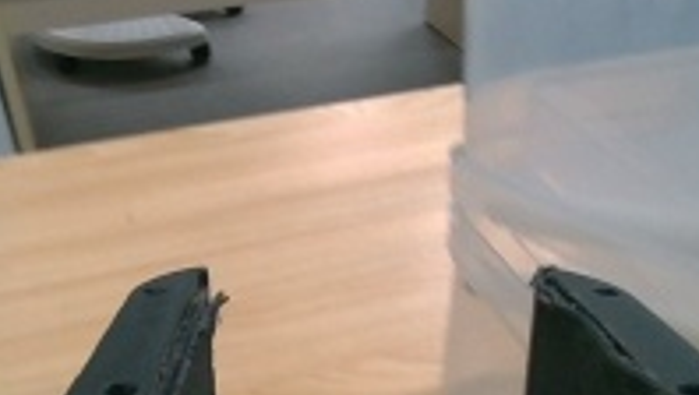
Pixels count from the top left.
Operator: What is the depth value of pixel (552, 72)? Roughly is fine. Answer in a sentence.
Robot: Pixel (552, 72) lies at roughly 0.21 metres from the camera.
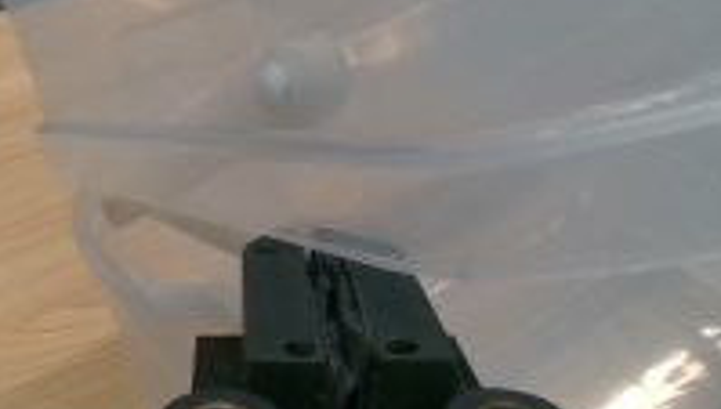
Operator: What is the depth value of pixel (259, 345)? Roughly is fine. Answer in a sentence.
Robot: Pixel (259, 345) lies at roughly 0.08 metres from the camera.
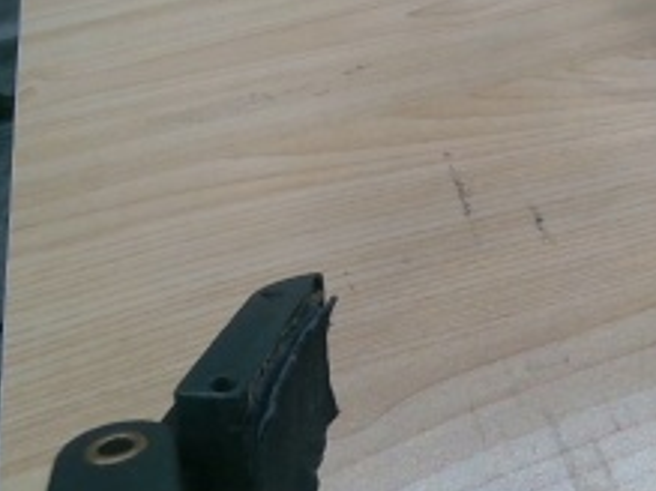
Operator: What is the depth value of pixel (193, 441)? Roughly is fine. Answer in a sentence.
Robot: Pixel (193, 441) lies at roughly 0.07 metres from the camera.
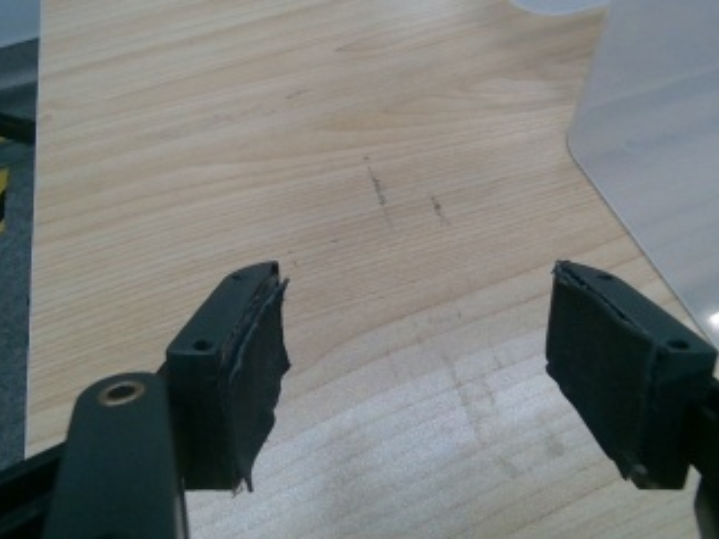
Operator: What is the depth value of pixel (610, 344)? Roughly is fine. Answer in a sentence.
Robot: Pixel (610, 344) lies at roughly 0.08 metres from the camera.
